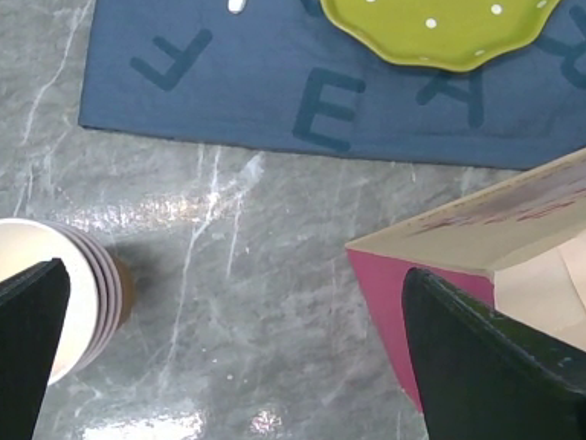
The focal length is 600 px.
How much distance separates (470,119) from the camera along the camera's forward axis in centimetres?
43.5

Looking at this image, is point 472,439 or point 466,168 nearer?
point 472,439

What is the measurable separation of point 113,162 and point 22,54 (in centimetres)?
11.0

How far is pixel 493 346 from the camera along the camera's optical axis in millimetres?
97

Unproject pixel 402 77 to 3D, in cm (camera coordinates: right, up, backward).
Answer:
(7.9, 10.4, -43.6)

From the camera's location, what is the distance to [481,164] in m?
0.434

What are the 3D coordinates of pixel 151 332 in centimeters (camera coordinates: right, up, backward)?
(-10.0, -8.0, -42.1)

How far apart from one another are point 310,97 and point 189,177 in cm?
10.5

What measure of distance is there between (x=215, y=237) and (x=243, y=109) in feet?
0.311

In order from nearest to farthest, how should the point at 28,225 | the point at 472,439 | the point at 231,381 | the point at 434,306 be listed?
1. the point at 472,439
2. the point at 434,306
3. the point at 28,225
4. the point at 231,381

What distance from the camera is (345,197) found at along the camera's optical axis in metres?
0.432

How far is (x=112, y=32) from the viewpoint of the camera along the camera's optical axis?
42.9 centimetres

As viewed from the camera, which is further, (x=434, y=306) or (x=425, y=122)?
(x=425, y=122)

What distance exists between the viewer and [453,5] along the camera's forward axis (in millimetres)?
436

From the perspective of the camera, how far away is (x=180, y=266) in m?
0.425

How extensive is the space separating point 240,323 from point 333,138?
14.7 centimetres

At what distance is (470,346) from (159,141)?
35.8 cm

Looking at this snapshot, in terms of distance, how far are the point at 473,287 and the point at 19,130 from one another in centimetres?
36.5

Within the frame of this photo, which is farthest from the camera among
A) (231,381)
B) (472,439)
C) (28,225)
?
(231,381)

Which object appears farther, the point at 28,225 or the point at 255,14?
the point at 255,14

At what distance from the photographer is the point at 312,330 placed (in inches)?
16.70

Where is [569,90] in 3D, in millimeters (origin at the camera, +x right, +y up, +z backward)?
(200, 93, -439)

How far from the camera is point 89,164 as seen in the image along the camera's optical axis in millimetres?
429
